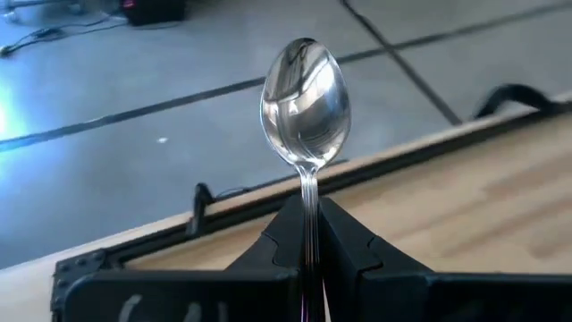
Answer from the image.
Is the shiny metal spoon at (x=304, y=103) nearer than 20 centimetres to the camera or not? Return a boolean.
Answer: true
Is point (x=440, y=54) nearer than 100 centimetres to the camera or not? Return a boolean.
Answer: false
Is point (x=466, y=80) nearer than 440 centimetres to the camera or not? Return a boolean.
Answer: true
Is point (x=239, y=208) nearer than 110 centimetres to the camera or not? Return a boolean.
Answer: true
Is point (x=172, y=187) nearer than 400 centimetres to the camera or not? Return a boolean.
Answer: true
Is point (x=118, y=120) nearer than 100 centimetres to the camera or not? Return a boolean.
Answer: false
